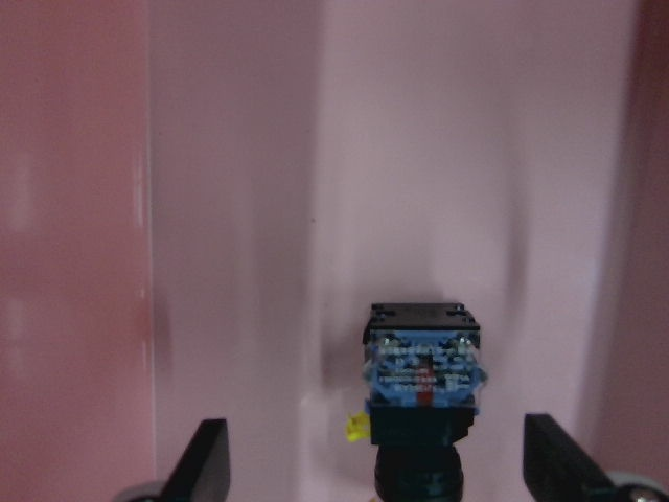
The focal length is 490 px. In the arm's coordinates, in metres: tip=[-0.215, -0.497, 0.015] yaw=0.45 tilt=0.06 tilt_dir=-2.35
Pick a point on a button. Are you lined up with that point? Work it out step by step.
Button: at (423, 383)
Where the gripper would land: (372, 427)
Offset right in the picture ≈ 0.015 m
Offset up in the picture ≈ 0.022 m
Picture right, in the arm's axes = (cos(yaw), sin(yaw)) = (cos(0.45), sin(0.45)) = (0.900, 0.435)
Picture up, in the arm's axes = (-sin(yaw), cos(yaw)) = (-0.435, 0.900)
Move = offset right × picture right + offset up × picture up = 0.015 × (0.900, 0.435) + 0.022 × (-0.435, 0.900) = (0.004, 0.026) m
Goal = tip + move = (-0.215, -0.497) + (0.004, 0.026) = (-0.211, -0.471) m
Length of the move = √(0.004² + 0.026²) = 0.026 m
Lined up (within 0.02 m)? 0.026 ≥ 0.02, so no
